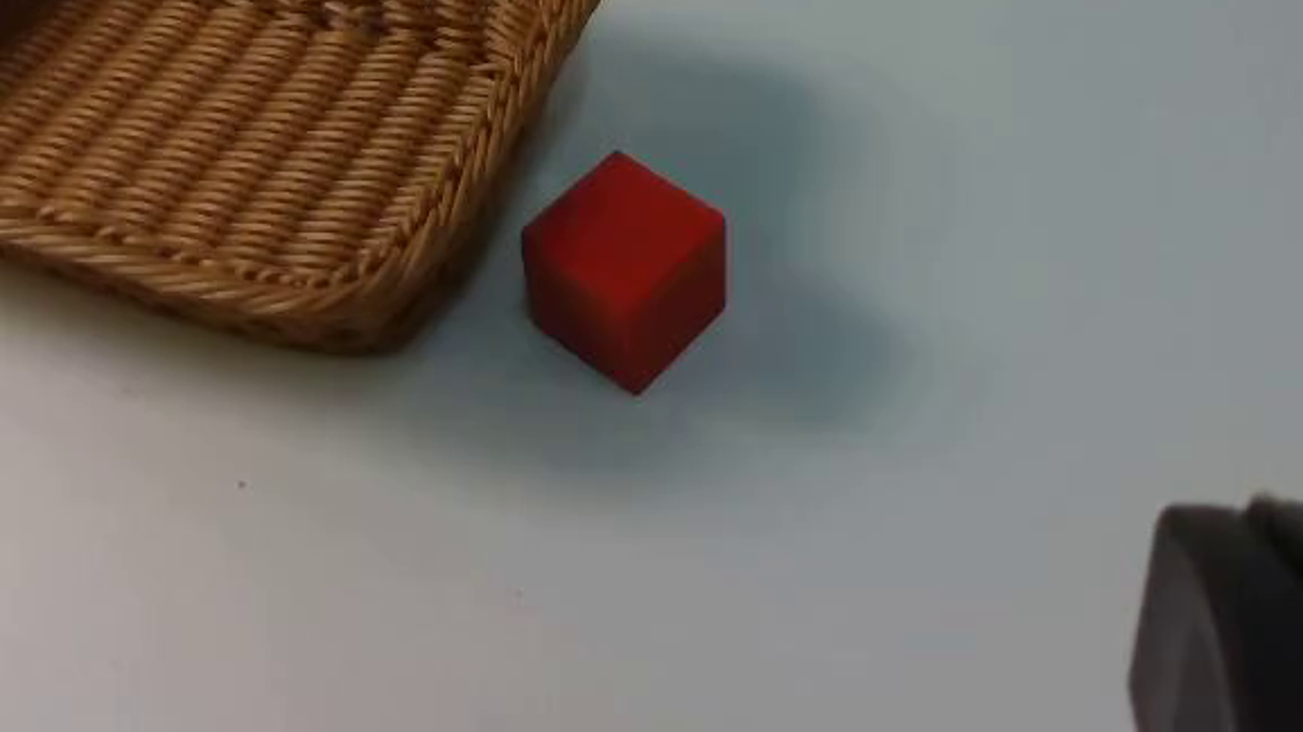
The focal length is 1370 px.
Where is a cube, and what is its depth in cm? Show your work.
Pixel: (626, 269)
Endpoints: (544, 209), (707, 327)
Size in pixels = √((707 − 544)² + (327 − 209)²) = 201 px
Physical size ≈ 6.9 cm
Distance from the camera = focal length × physical size / size in pixels = 1370 × 6.9 / 201 = 47.0 cm
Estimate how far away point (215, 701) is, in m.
0.39
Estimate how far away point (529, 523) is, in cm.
42.5
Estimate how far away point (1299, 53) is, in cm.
56.4
